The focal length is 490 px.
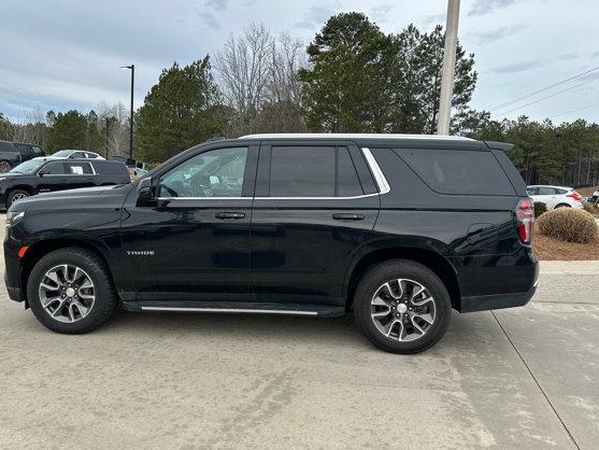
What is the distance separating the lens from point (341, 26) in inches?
1378

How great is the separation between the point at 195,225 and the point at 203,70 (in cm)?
3119

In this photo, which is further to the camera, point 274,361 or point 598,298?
point 598,298

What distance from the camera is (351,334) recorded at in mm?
4848

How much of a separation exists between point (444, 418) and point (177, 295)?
245 centimetres

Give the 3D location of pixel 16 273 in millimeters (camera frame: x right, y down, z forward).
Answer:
(-2667, 461, 4498)

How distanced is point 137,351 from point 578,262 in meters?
7.98

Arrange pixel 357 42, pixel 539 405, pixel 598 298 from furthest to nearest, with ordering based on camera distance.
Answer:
pixel 357 42 → pixel 598 298 → pixel 539 405

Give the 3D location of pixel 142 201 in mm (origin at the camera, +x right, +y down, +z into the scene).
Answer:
(-1418, -209, 4333)

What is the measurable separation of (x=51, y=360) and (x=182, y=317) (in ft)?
4.79

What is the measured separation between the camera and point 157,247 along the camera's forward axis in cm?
434

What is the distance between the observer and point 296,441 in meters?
2.94

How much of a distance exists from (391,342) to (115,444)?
2.39 m

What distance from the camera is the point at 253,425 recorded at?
10.1 feet

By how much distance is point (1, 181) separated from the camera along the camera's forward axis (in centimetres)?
1394

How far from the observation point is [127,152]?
7366cm

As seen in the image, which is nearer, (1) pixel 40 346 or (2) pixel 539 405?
(2) pixel 539 405

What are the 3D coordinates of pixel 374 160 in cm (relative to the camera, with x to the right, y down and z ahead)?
(67, -57, 436)

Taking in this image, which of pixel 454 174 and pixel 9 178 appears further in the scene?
pixel 9 178

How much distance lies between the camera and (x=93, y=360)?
3982 millimetres

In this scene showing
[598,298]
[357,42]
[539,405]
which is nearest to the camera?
[539,405]

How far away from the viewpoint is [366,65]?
27.3 metres

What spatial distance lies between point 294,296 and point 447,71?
624cm
